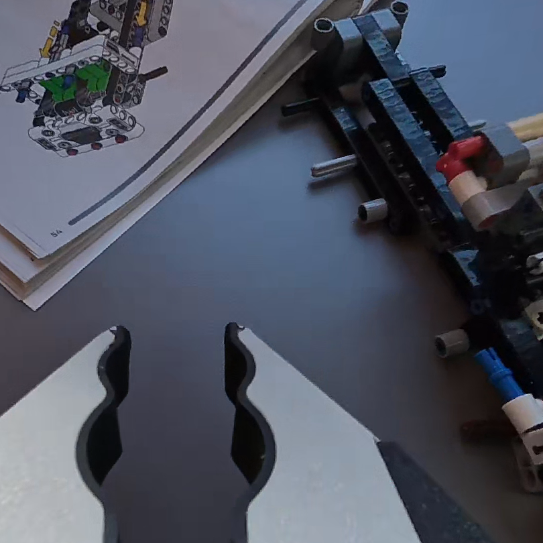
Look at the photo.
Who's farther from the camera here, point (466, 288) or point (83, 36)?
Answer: Point (83, 36)
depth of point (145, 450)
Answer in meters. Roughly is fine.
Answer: 0.15 metres
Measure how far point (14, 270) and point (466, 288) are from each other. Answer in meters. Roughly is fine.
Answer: 0.14 metres
